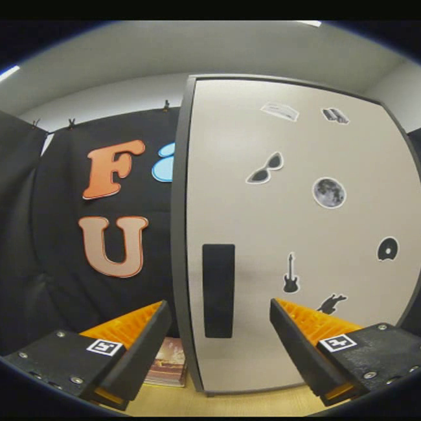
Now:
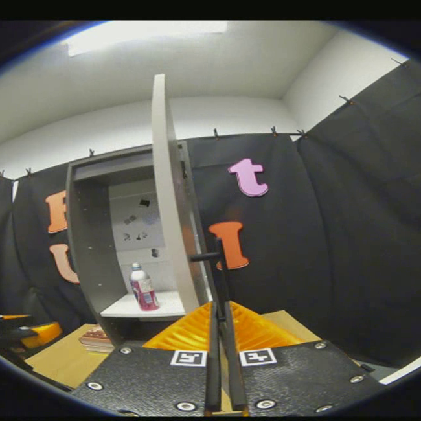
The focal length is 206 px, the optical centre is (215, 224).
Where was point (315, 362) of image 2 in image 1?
on the gripper
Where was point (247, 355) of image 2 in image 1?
on the gripper
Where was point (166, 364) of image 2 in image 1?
on the gripper
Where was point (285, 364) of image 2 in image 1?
on the gripper
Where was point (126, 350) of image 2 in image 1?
on the gripper
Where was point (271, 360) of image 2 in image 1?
on the gripper
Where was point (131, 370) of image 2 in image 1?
on the gripper
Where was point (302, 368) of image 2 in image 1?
on the gripper
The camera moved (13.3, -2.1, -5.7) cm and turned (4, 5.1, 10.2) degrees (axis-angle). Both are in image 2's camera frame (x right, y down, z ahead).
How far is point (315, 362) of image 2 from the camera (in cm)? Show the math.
Match in image 1: it moves with the camera, so can't triangulate
Depth by eye ~ 4.9 cm
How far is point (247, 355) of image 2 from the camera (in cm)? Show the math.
Match in image 1: it moves with the camera, so can't triangulate
Depth by eye ~ 5.9 cm
